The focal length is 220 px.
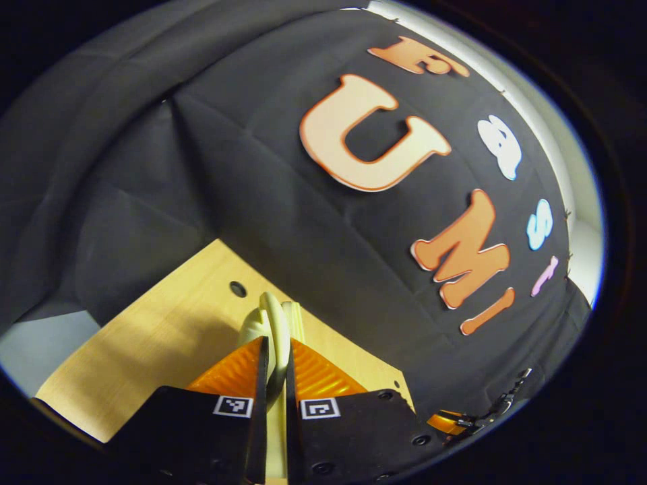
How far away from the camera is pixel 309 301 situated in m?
0.751

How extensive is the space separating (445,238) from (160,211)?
916 mm

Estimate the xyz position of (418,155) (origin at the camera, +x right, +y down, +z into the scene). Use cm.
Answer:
(26.9, -26.4, 50.5)

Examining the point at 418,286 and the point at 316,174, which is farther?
the point at 418,286

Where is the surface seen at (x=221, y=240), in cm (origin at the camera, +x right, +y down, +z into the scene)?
(-34.2, -1.0, 66.8)

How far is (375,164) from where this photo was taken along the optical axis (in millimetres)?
516

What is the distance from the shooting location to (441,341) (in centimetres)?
82.8

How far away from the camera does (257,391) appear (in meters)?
0.069

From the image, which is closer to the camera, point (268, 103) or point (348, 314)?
point (268, 103)

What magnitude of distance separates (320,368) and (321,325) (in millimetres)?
770

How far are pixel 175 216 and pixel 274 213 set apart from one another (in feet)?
1.100

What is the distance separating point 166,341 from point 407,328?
2.791 feet

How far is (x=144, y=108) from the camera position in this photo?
1.021 feet

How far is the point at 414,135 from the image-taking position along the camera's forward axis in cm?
48.2

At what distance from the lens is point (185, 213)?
1.909ft

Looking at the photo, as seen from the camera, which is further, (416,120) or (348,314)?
(348,314)

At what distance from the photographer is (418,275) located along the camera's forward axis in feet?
2.204

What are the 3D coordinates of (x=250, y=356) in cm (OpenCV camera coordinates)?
(-3.8, 7.4, 10.2)

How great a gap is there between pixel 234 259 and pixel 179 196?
296 mm

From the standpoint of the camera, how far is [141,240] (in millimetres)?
531

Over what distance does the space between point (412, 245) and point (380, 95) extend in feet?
1.614
